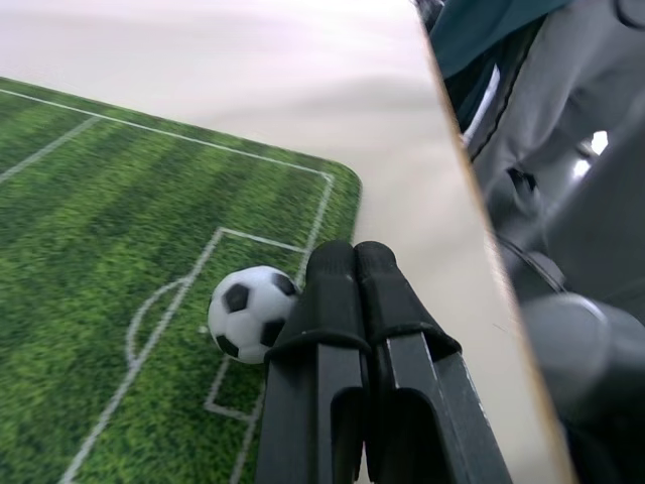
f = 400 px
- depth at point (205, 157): 6.5in
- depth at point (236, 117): 7.8in
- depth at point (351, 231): 5.7in
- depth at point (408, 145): 8.1in
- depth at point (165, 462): 3.2in
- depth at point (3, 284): 4.1in
